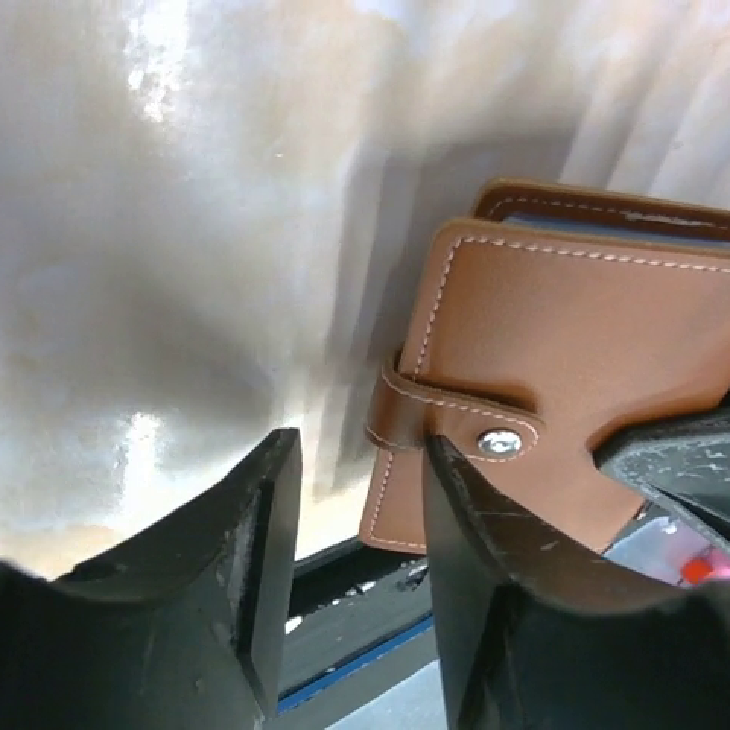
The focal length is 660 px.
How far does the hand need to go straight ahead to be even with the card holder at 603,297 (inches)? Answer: Around 0.4in to go.
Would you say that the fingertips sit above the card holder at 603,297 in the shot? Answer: No.
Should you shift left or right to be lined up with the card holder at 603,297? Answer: Going by the photo, right.
